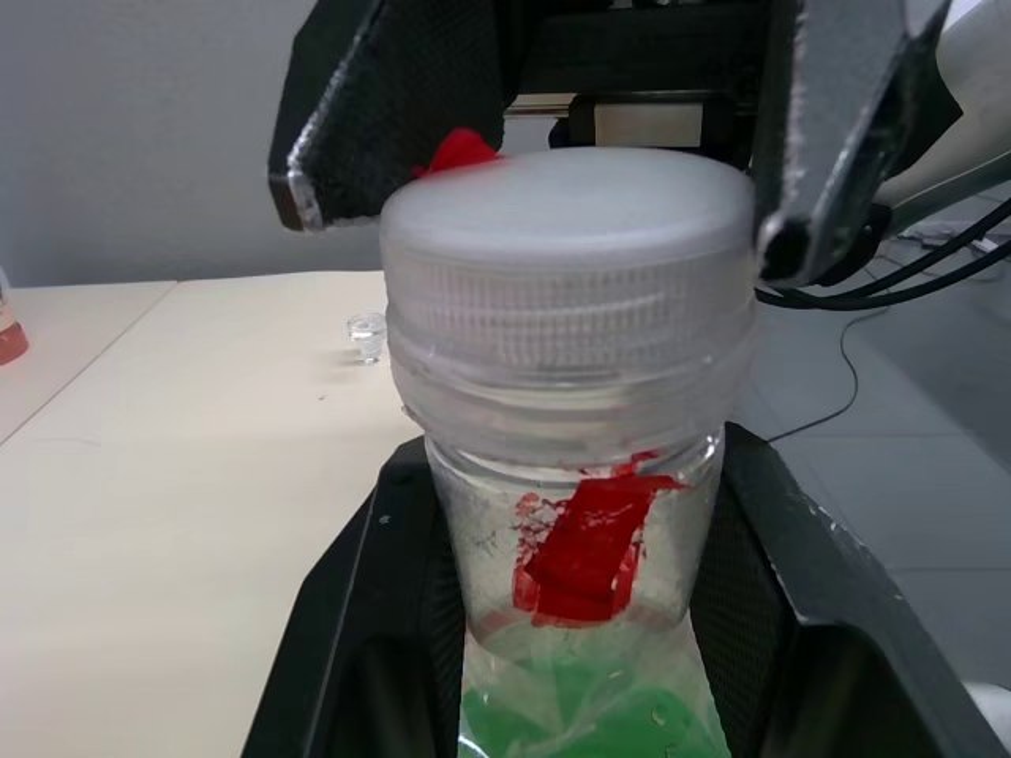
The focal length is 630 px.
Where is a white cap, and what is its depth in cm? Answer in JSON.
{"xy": [553, 335], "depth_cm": 5.2}
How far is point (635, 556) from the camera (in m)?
0.064
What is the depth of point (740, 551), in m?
0.064
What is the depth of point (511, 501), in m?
0.061
